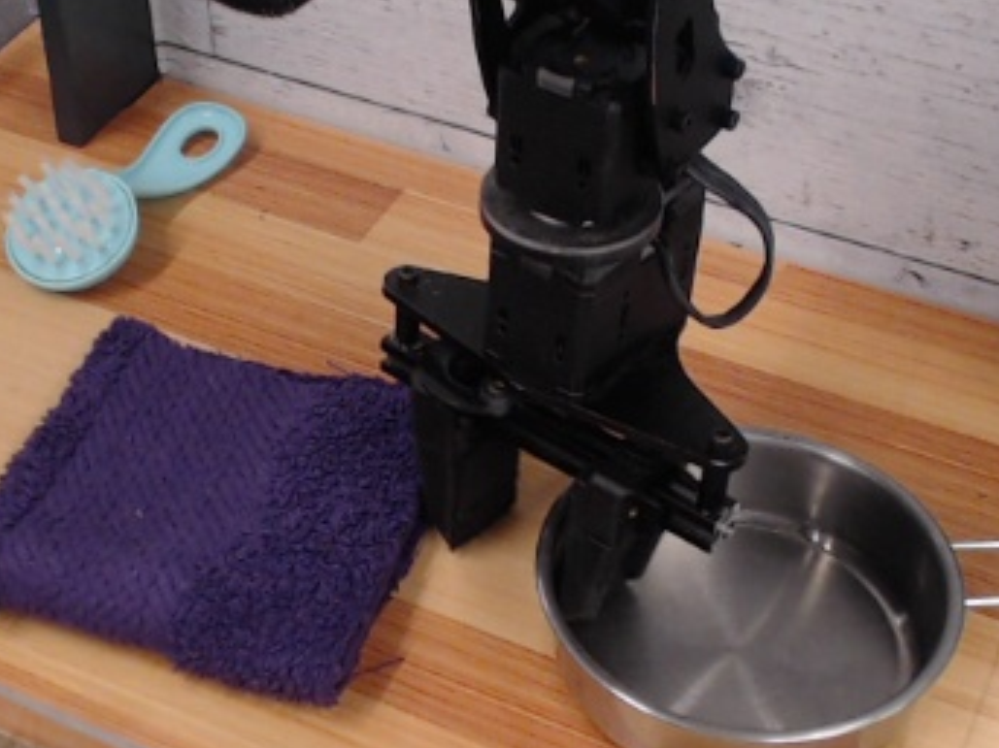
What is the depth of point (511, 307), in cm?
39.6
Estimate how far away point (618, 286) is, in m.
0.388
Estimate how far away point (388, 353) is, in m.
0.445
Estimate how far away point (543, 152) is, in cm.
36.6
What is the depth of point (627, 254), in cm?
37.4
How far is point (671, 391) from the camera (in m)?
0.404
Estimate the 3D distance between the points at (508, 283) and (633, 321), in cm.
3.1
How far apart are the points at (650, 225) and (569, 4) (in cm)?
5.7
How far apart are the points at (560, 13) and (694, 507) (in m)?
0.113
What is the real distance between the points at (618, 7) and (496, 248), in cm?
7.7
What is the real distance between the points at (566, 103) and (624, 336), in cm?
6.5
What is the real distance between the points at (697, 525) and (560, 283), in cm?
6.5
